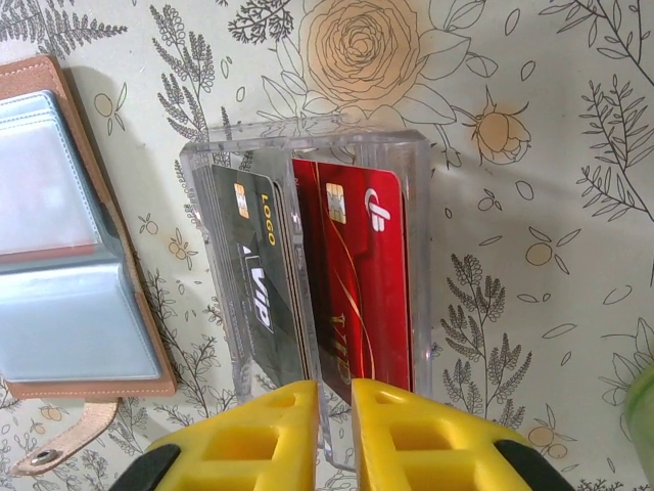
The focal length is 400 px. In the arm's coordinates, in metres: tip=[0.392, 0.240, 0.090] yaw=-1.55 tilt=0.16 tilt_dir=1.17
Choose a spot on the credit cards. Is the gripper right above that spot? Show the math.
Credit cards: at (363, 275)
Going straight down, the gripper lands at: (348, 323)
Offset right in the picture ≈ 0.004 m
Offset up in the picture ≈ 0.019 m
Picture right, in the arm's axes = (cos(yaw), sin(yaw)) = (cos(-1.55), sin(-1.55)) = (0.021, -1.000)
Picture up, in the arm's axes = (-sin(yaw), cos(yaw)) = (1.000, 0.021)
Move = offset right × picture right + offset up × picture up = 0.004 × (0.021, -1.000) + 0.019 × (1.000, 0.021) = (0.019, -0.004) m
New position = tip + move = (0.392, 0.240) + (0.019, -0.004) = (0.411, 0.236) m
Length of the move = √(0.019² + (-0.004)²) = 0.019 m
Lined up (within 0.02 m)? 0.019 < 0.02, so yes
